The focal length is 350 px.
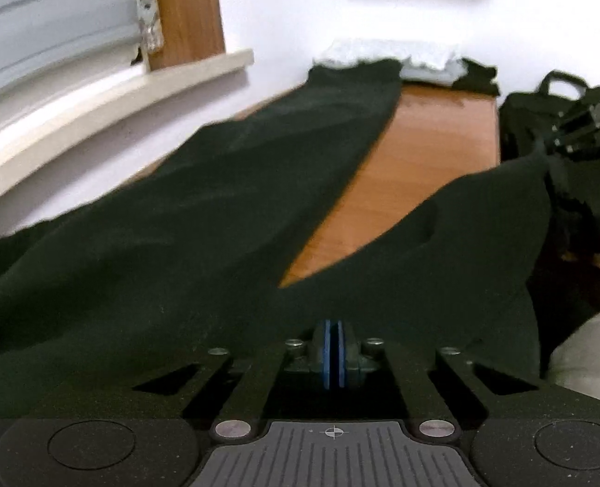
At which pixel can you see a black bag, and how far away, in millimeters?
(531,120), 675 millimeters

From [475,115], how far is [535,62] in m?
0.499

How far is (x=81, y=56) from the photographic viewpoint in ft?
1.176

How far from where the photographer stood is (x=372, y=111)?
45.8 cm

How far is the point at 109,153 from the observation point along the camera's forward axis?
388mm

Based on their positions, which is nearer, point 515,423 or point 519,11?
point 515,423

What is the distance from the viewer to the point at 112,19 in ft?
1.222

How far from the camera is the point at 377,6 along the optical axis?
0.810 meters

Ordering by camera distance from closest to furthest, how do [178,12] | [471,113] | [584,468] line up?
1. [584,468]
2. [178,12]
3. [471,113]

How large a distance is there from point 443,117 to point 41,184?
55.5cm

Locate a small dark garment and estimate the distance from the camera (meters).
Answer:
[475,76], 0.612 meters

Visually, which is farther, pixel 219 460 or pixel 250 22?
pixel 250 22

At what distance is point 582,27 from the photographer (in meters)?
0.549

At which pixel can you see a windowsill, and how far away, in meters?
(94, 106), 0.322 meters

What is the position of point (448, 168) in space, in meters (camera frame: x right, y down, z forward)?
(0.157, -0.081, 0.343)

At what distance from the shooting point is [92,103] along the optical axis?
35.6cm

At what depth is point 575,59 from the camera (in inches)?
24.36

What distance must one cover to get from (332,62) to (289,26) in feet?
0.452

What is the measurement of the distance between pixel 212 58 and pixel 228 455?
20.93 inches

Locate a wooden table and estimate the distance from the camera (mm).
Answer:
(410, 148), 389 mm

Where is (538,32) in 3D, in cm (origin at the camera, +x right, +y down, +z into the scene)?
(61.5, -56.8, 63.2)
